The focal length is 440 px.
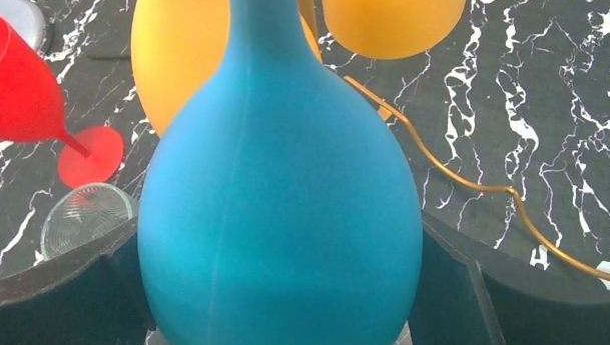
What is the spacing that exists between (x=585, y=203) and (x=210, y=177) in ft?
1.23

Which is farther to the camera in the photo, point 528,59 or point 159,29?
point 528,59

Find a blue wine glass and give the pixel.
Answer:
(280, 161)

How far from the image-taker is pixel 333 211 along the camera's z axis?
0.08 meters

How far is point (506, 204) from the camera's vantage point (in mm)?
371

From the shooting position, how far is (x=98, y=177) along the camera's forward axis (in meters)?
0.44

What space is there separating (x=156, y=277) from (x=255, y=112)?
44 millimetres

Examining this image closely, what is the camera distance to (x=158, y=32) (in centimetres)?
14.2

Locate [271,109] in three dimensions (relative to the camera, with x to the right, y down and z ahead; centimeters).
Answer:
(-0.6, -1.1, 7.5)

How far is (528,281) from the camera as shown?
0.08 metres

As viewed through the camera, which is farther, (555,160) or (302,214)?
(555,160)

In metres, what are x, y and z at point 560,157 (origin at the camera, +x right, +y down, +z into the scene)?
(0.221, -0.013, 0.381)

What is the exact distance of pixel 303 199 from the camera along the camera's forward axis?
0.264 ft

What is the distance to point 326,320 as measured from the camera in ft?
0.29

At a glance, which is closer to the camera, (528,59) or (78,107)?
(528,59)

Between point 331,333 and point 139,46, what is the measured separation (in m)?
0.12

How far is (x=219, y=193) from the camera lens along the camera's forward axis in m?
0.08

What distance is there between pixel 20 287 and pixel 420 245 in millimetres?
83
